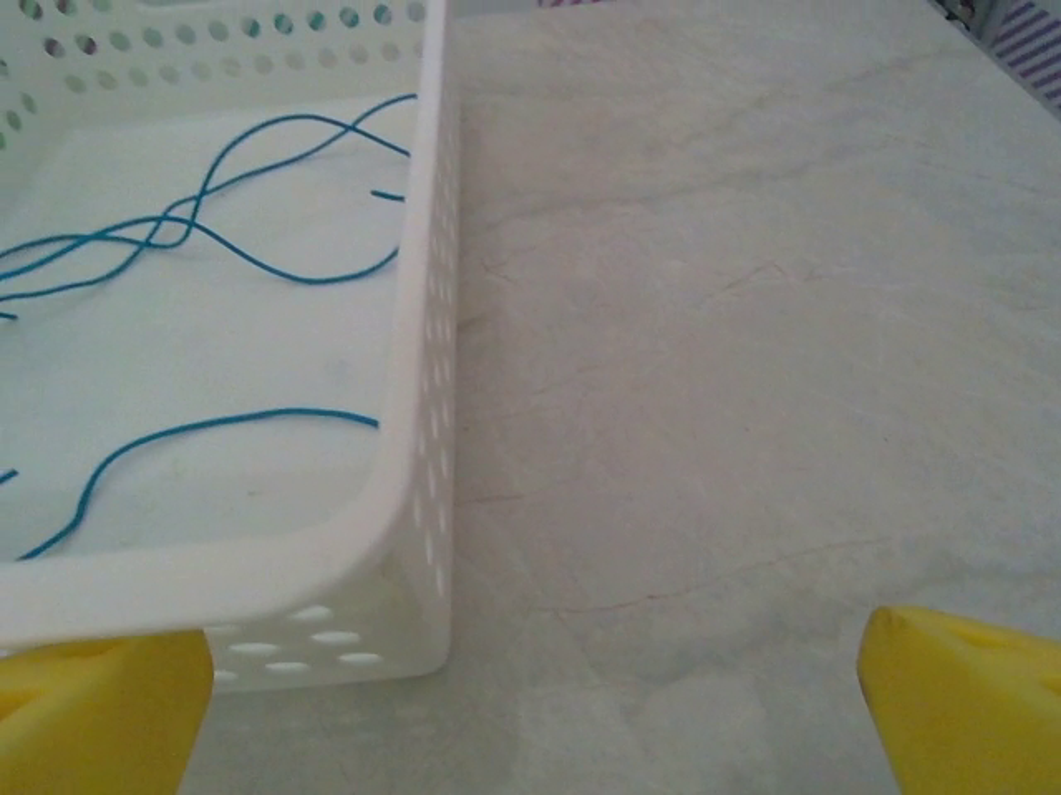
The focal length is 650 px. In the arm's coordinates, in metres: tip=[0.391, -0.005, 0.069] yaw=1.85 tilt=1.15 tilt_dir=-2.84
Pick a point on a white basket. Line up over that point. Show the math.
White basket: at (319, 587)
Spot straight below the gripper: (548, 740)
Error right in the picture ~ -0.022 m
Error up in the picture ~ -0.001 m
Picture right, in the arm's axes = (cos(yaw), sin(yaw)) = (cos(1.85), sin(1.85)) = (-0.276, 0.961)
Picture up, in the arm's axes = (-sin(yaw), cos(yaw)) = (-0.961, -0.276)
Move = error right * picture right + error up * picture up = -0.022 * (-0.276, 0.961) + (-0.001) * (-0.961, -0.276) = (0.007, -0.021) m
Goal = tip + move = (0.391, -0.005) + (0.007, -0.021) = (0.398, -0.026) m
Distance to move = sqrt(0.007**2 + (-0.021)**2) = 0.022 m
Already lined up (within 0.02 m)? 0.022 >= 0.02, so no
